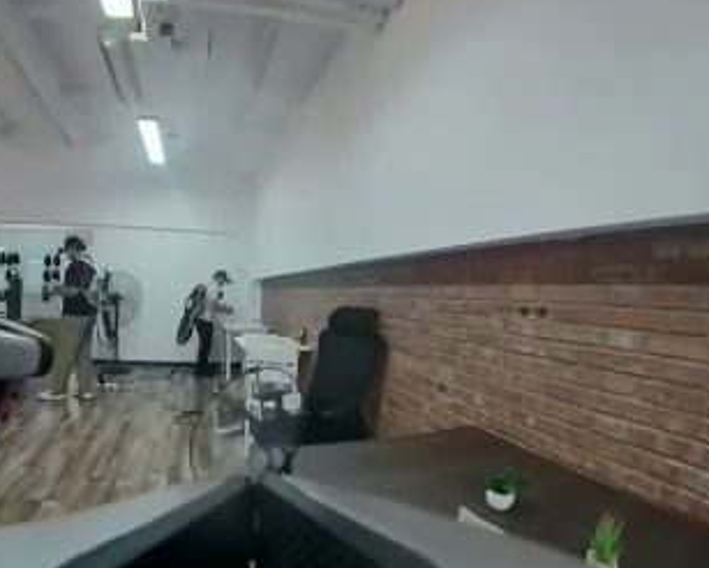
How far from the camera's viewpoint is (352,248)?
2.193 meters

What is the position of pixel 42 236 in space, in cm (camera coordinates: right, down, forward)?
(-476.1, -85.1, 397.4)

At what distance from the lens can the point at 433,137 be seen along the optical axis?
4.934 feet

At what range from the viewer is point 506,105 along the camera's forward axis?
1.131 m

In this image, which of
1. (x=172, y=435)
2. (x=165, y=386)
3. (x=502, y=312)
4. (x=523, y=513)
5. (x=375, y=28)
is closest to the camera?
(x=523, y=513)

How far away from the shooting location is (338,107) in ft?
8.104

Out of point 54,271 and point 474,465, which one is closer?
point 474,465

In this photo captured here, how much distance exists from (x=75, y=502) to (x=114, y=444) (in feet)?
2.803

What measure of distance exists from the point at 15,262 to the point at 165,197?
2756 mm

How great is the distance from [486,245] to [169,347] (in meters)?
4.831

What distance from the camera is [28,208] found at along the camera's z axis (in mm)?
3774

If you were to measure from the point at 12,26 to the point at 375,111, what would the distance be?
3.303 m

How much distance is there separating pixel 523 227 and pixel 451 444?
2.383 feet

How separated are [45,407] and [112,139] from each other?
4160 millimetres

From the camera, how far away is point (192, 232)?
15.933 ft

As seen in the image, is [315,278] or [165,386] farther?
[165,386]

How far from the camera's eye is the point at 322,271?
9.605 ft

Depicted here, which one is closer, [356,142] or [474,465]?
[474,465]

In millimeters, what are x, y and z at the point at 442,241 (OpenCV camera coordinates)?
(354, -171, 1435)

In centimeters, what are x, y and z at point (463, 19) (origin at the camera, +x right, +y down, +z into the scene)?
(49.7, -106.2, 127.6)

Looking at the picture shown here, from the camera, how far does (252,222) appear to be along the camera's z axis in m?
5.222

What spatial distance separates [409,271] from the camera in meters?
1.861

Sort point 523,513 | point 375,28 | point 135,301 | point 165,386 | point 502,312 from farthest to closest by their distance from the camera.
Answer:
1. point 135,301
2. point 165,386
3. point 375,28
4. point 502,312
5. point 523,513
